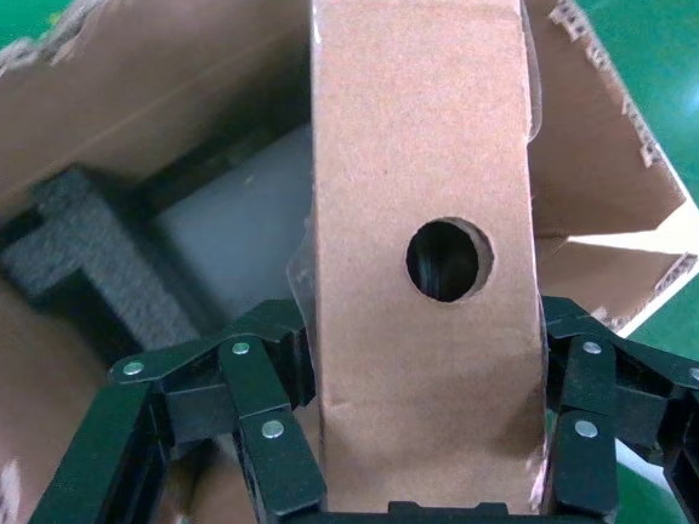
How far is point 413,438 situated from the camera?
11.5cm

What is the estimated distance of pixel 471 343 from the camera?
11.7cm

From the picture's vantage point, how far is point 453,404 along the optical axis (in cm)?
11.6

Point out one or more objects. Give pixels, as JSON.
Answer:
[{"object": "box", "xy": [424, 148]}]

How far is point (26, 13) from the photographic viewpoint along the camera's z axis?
43.9 centimetres

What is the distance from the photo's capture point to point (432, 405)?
4.56 inches

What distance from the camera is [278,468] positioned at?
8.3cm

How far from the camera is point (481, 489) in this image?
0.115 m

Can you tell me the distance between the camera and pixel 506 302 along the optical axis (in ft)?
0.386
